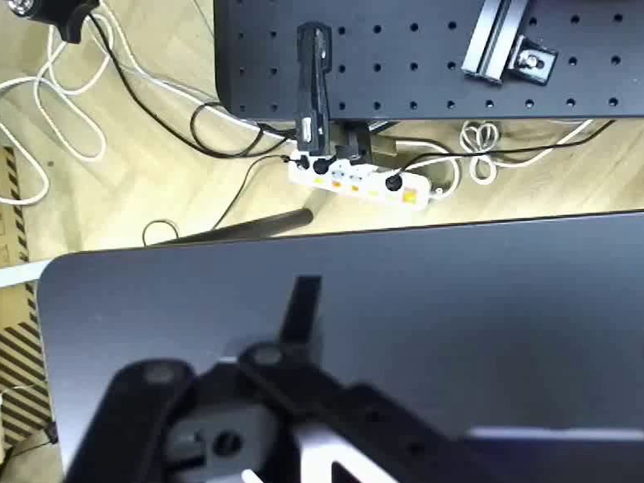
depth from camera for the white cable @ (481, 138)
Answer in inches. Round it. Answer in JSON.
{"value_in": 49}
